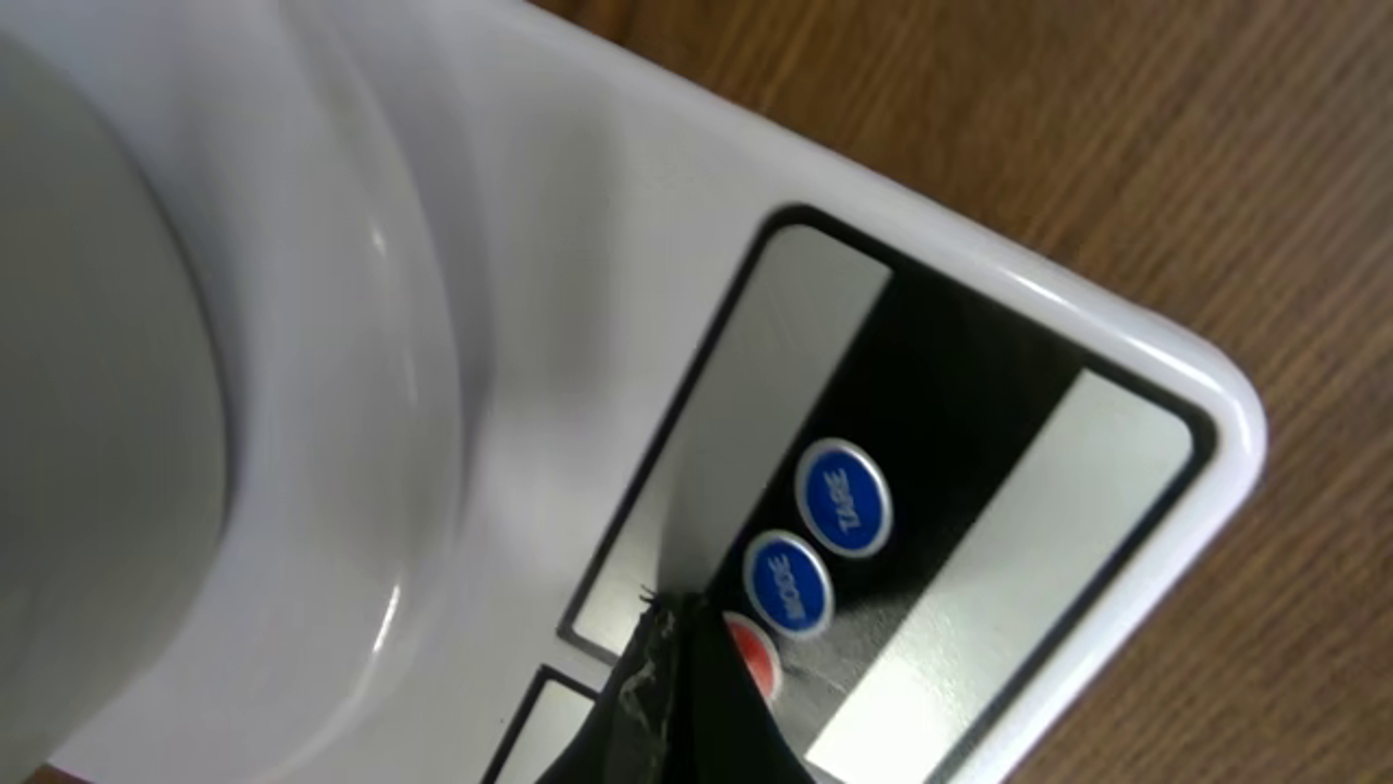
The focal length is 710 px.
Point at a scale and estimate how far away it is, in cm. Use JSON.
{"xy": [743, 329], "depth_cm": 8.5}
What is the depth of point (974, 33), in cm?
8.9
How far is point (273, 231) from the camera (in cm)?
8.2
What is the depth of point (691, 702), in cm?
6.6
